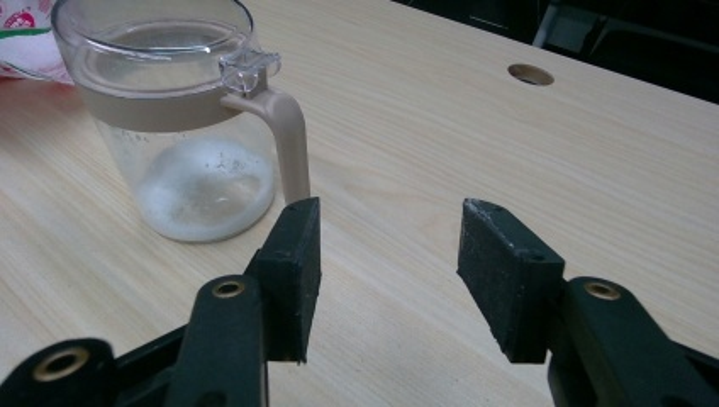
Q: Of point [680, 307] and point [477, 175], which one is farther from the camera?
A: point [477, 175]
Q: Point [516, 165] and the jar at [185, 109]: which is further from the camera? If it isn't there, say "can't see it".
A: point [516, 165]
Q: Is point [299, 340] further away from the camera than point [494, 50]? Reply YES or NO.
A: NO
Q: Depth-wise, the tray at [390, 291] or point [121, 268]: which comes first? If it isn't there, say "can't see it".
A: can't see it
